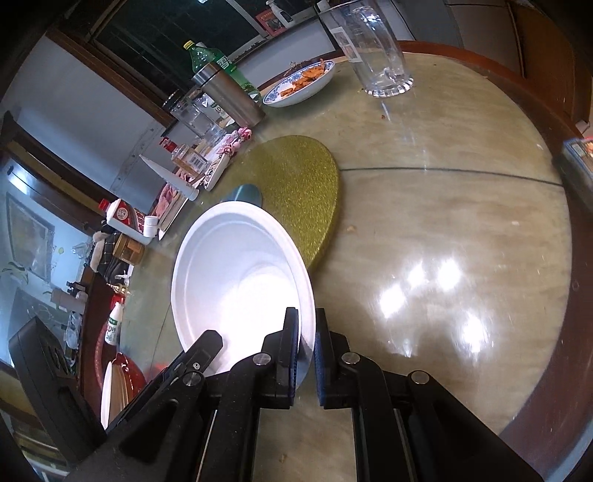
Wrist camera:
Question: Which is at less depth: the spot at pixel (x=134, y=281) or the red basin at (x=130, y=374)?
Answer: the red basin at (x=130, y=374)

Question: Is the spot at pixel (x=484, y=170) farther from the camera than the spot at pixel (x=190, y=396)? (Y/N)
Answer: Y

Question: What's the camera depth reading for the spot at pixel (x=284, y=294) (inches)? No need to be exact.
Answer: 6 inches

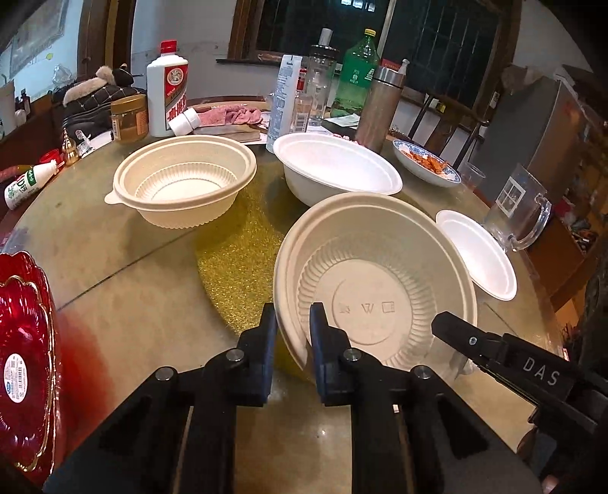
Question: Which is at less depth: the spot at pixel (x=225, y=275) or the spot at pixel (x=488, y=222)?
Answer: the spot at pixel (x=225, y=275)

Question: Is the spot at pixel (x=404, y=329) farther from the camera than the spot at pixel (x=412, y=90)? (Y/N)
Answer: N

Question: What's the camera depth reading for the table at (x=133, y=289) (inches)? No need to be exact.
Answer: 7 inches

